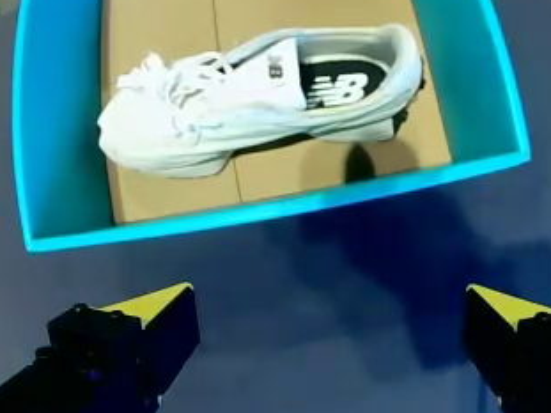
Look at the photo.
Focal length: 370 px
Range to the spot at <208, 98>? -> 266mm.
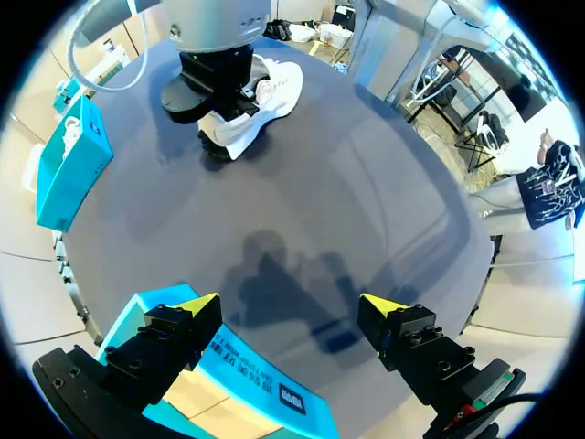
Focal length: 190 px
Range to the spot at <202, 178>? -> 335mm.
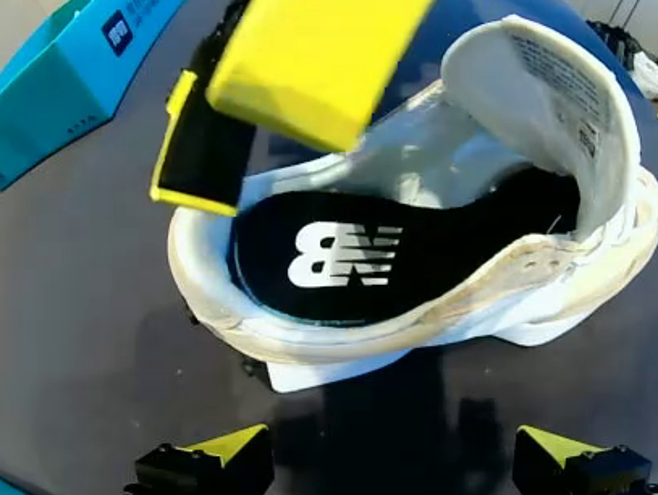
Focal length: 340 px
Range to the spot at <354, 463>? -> 164mm.
